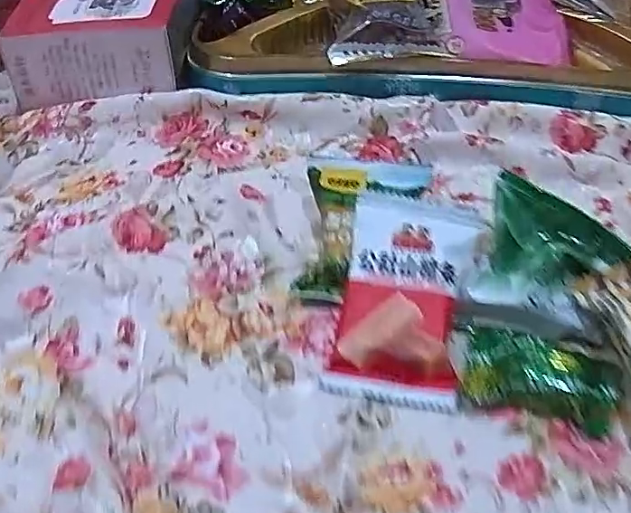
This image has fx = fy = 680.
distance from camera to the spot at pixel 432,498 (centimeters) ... 20.8
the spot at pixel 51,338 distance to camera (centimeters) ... 25.6
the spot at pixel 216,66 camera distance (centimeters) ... 35.1
